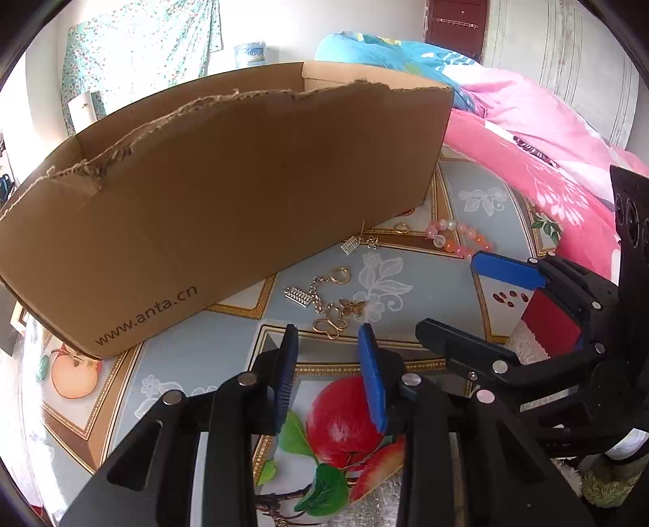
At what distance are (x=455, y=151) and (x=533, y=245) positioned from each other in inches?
6.00

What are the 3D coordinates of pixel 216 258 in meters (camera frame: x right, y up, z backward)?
(-0.052, 0.007, -0.112)

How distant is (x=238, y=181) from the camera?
0.299 feet

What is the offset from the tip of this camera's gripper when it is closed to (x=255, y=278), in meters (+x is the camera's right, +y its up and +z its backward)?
(-0.040, 0.032, -0.009)

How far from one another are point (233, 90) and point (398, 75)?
17.4 cm

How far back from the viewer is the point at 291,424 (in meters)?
0.10

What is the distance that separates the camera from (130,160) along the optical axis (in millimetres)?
56

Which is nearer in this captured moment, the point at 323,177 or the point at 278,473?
the point at 278,473

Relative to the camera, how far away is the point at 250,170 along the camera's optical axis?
0.297 feet

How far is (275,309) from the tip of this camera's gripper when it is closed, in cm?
3.1

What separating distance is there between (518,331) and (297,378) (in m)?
0.14

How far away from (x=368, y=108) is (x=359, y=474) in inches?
6.60

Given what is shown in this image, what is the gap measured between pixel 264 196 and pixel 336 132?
1.73 inches

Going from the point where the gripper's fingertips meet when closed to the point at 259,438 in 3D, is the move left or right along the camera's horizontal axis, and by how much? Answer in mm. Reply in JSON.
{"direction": "left", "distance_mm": 29}

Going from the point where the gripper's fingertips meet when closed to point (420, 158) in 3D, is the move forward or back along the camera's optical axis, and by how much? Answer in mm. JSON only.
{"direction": "forward", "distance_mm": 21}

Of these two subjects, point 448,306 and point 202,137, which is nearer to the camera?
point 202,137

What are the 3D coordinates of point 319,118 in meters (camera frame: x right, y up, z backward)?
(-0.002, 0.065, -0.090)

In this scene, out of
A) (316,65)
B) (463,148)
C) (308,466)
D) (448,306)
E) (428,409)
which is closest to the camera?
(428,409)

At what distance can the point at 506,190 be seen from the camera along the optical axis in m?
0.19

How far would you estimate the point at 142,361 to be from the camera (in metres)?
0.11

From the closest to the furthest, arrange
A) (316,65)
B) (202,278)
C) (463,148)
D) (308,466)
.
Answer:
(308,466), (202,278), (316,65), (463,148)

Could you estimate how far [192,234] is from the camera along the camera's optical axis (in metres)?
0.10

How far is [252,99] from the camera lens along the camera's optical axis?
0.225 feet

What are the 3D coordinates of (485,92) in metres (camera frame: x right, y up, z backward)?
(0.364, 0.407, -0.361)

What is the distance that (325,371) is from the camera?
11.2 centimetres

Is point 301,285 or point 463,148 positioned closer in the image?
point 301,285

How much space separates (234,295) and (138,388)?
81mm
